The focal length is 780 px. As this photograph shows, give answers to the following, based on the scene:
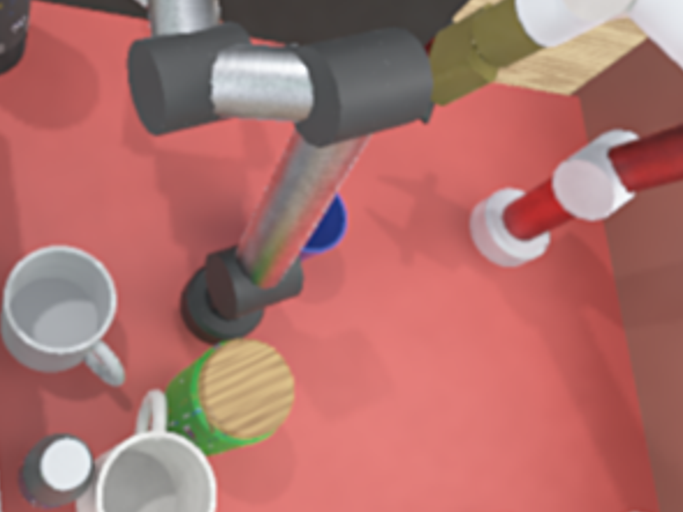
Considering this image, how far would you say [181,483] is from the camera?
608 mm

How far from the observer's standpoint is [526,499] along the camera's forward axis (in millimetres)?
774

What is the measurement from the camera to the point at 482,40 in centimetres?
57.4

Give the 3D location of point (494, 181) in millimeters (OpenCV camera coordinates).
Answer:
(163, -82, 886)

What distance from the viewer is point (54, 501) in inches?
19.80

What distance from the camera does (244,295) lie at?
58.0cm

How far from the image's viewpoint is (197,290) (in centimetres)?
66.0

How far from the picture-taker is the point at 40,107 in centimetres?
68.6

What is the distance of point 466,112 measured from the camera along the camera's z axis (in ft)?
2.961

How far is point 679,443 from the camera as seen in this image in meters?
0.819

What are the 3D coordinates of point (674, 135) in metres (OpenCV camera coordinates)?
(0.255, -0.095, 0.654)
